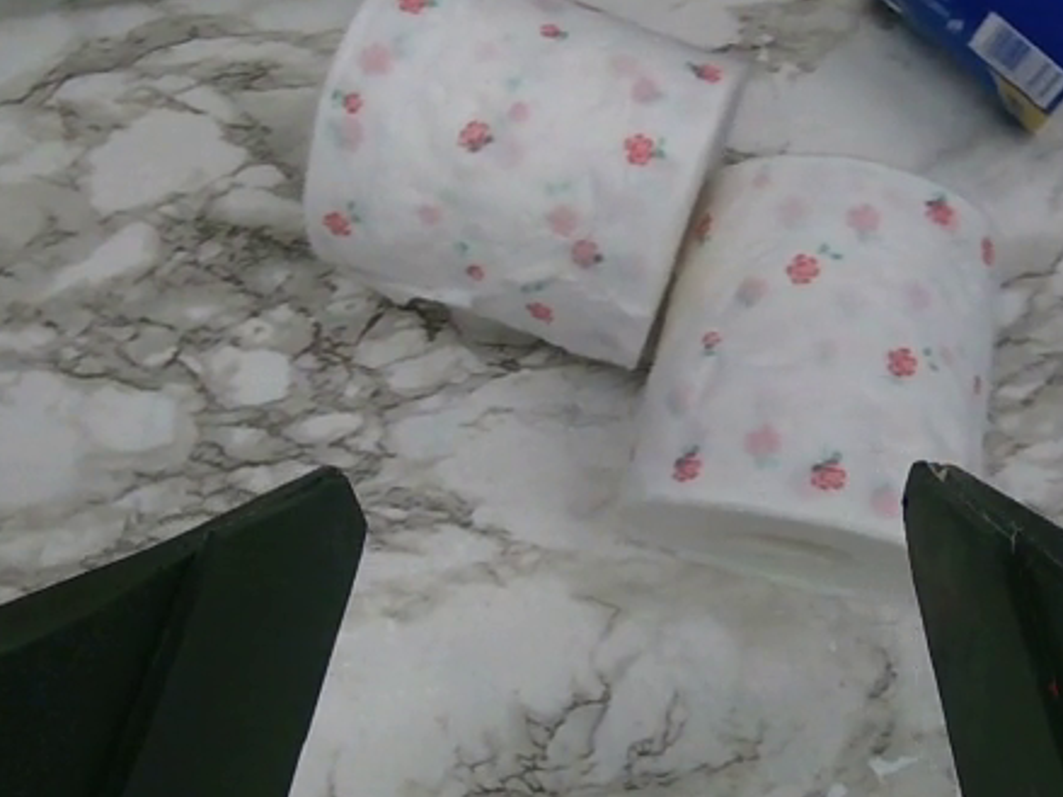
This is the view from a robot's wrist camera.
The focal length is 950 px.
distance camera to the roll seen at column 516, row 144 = 0.28m
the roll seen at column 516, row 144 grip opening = 0.11m
